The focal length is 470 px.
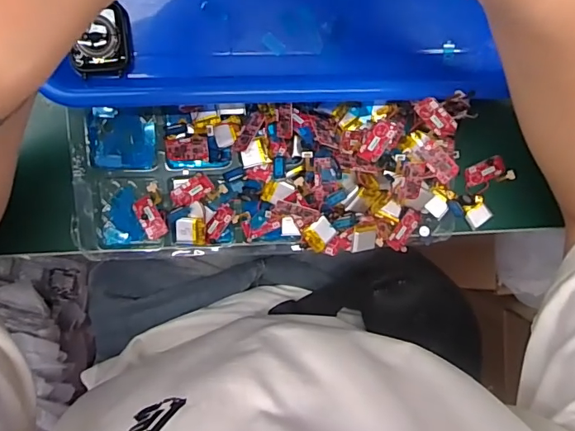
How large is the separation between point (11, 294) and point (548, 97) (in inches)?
32.34

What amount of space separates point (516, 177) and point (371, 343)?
16.2 centimetres

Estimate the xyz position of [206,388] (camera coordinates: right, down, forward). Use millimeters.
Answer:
(-47, 102, 278)

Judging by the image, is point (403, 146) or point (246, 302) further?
point (246, 302)

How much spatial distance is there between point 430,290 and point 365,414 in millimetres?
202

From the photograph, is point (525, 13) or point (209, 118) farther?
point (209, 118)

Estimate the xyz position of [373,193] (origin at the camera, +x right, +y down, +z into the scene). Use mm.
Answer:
(59, -15, 322)

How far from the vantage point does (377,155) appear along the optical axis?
31.0 centimetres

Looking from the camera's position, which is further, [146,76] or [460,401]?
[146,76]

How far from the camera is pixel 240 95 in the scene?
318 mm

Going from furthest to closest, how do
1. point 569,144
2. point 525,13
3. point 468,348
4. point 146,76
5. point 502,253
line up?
1. point 502,253
2. point 468,348
3. point 146,76
4. point 569,144
5. point 525,13

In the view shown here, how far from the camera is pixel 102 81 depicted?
0.30m

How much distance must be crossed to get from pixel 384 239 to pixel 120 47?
21.4cm

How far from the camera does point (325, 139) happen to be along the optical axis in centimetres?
29.6

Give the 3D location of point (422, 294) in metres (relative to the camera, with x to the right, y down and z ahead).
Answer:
(0.127, 0.074, 0.445)

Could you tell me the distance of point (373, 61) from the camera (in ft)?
1.05

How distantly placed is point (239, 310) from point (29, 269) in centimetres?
57.3

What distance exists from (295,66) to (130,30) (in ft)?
0.35

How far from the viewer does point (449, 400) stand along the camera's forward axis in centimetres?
27.9

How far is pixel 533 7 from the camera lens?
7.10 inches

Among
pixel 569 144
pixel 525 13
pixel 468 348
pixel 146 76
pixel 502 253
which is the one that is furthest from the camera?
pixel 502 253

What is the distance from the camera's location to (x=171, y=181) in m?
0.32

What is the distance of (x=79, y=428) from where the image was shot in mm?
276
